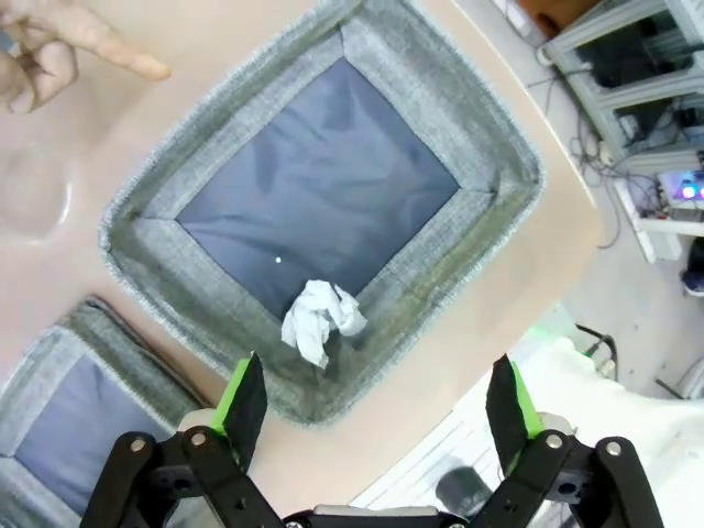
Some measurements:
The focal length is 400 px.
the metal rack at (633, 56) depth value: 1075 millimeters.
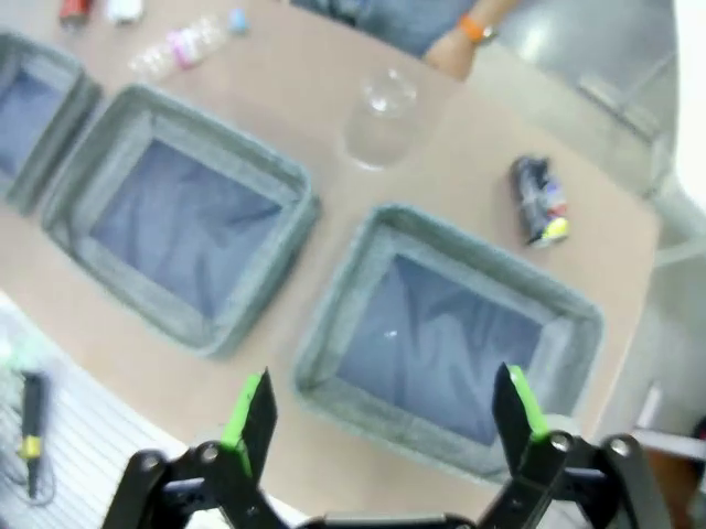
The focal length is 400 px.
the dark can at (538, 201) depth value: 442 millimeters.
